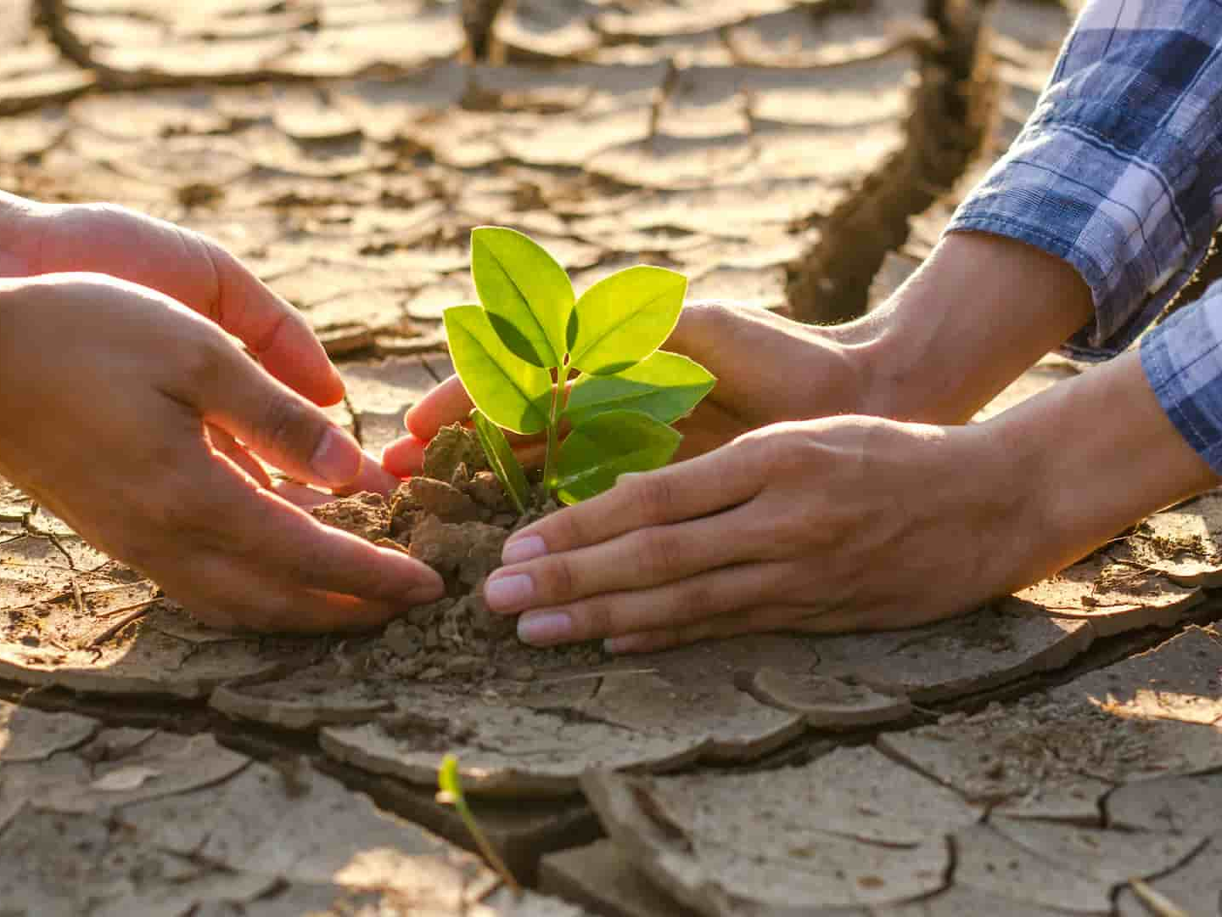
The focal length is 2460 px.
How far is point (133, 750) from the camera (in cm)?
74.2
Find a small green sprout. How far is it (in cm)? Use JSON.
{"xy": [571, 365], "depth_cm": 80.2}
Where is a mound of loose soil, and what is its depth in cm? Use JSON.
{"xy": [462, 558], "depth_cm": 79.1}
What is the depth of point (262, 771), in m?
0.73
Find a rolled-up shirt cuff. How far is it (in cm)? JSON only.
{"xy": [1091, 219], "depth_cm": 87.4}
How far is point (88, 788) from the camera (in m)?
0.72
